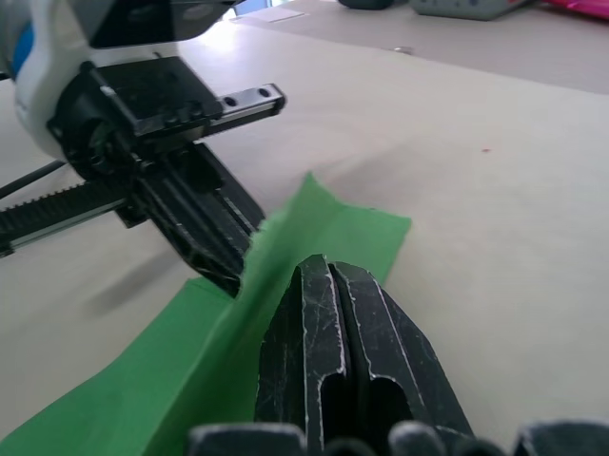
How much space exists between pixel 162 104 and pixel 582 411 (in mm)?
161

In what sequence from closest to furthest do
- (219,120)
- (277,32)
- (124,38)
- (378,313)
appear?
(378,313)
(124,38)
(219,120)
(277,32)

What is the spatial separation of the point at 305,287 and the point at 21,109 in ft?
0.408

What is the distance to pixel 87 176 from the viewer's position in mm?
138

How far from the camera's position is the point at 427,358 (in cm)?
6.3

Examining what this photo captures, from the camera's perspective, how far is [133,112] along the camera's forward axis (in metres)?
0.117

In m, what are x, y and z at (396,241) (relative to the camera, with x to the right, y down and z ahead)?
(0.040, 0.007, 0.162)

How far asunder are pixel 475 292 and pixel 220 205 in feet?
0.332

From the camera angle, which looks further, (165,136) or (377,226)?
(377,226)

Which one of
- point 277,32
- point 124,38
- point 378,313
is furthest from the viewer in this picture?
point 277,32

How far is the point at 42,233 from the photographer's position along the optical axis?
12.1 centimetres

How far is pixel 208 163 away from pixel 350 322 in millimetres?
95

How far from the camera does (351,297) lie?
72 mm

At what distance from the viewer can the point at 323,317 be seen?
66 millimetres

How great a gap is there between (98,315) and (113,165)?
0.075m

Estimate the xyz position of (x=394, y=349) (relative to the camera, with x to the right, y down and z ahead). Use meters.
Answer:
(0.015, 0.021, 0.063)

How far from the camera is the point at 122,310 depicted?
166 millimetres

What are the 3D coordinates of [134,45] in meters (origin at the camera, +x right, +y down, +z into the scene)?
(-0.053, -0.056, 0.114)

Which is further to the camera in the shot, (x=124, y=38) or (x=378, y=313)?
(x=124, y=38)

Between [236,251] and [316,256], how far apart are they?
0.139 feet

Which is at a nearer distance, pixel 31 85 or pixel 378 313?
pixel 378 313

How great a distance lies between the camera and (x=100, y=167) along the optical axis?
0.133 m

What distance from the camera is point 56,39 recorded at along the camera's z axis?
116mm
